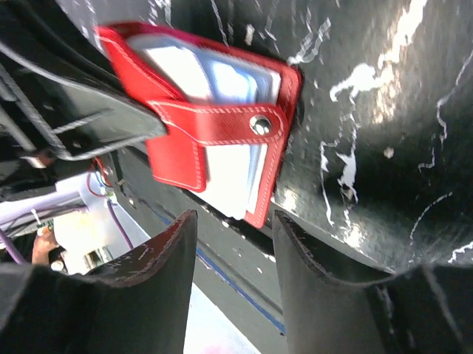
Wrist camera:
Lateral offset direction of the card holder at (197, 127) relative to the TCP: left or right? Left.
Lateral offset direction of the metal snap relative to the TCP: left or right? Right.
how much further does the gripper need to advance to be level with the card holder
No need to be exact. 34 millimeters.
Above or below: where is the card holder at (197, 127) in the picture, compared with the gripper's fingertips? Above.
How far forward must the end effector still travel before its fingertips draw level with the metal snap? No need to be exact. 26 millimeters.
